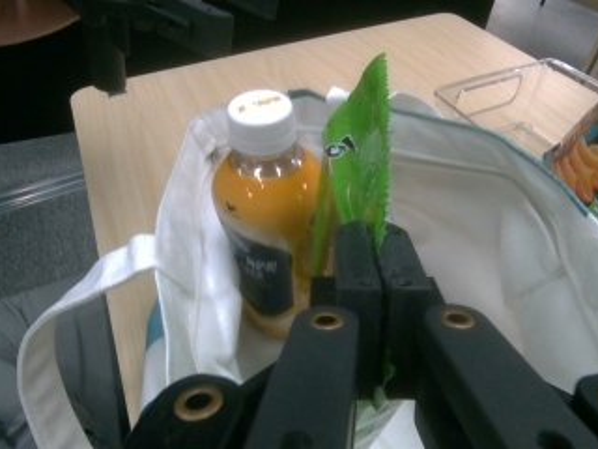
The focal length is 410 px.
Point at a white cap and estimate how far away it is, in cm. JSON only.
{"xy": [260, 124], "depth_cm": 17.2}
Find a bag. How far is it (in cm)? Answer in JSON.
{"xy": [526, 260], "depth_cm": 21.4}
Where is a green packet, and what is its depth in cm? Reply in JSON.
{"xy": [354, 173], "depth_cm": 12.6}
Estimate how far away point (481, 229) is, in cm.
26.6
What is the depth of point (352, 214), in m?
0.122
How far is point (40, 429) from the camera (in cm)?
22.3
